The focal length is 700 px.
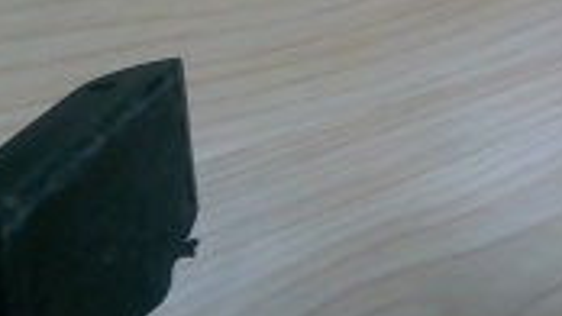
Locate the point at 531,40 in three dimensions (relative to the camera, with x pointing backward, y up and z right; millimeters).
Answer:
(-163, 28, 61)

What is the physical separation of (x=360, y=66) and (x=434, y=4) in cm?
2.9

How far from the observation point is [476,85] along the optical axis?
15.5 centimetres

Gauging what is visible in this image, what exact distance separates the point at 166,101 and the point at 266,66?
2.75 inches

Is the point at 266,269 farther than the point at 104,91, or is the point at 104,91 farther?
the point at 266,269

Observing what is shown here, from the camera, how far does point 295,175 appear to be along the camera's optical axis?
0.469 feet

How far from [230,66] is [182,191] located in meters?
0.067

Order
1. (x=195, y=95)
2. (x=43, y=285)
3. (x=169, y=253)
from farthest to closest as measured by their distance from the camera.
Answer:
1. (x=195, y=95)
2. (x=169, y=253)
3. (x=43, y=285)

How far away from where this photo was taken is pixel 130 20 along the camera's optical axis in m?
0.167

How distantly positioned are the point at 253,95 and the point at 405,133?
0.034m

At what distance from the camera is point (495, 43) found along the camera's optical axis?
16.2 centimetres

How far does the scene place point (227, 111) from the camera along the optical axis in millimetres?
152

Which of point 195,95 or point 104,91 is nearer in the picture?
point 104,91

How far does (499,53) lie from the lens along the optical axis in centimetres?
16.0

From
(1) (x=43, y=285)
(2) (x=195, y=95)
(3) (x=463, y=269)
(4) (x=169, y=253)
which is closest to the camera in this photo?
(1) (x=43, y=285)

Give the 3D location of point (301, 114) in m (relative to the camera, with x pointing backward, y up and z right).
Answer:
(-0.151, 0.009, 0.005)

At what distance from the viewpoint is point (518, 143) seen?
14.5cm

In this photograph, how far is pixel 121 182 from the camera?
8.3 centimetres

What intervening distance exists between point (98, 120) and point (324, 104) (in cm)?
7.7

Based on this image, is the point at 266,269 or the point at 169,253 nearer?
the point at 169,253

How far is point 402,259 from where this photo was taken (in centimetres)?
13.2

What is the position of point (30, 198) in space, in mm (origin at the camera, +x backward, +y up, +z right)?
(-70, -3, -22)
